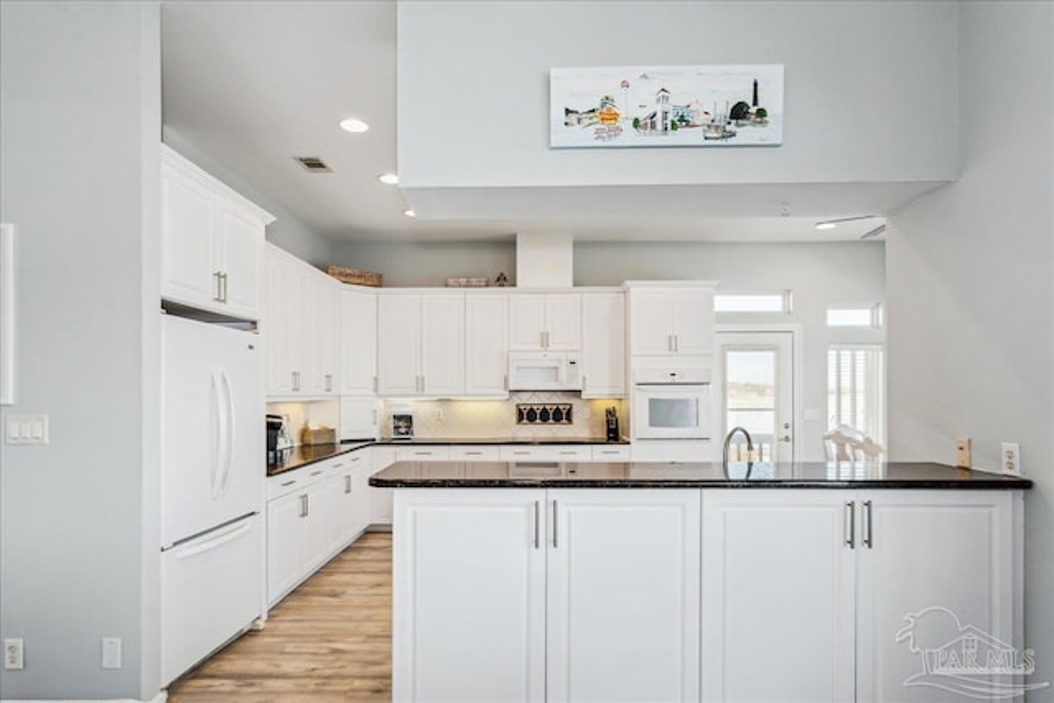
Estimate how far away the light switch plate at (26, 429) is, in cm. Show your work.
Opposite edges: (3, 429), (49, 429)
True size ~ 17.4 cm
Size in pixels = 49 - 3 = 46 px
Focal length ~ 660 px
Distance = focal length * true size / size in pixels = 660 * 17.4 / 46 = 249.7 cm
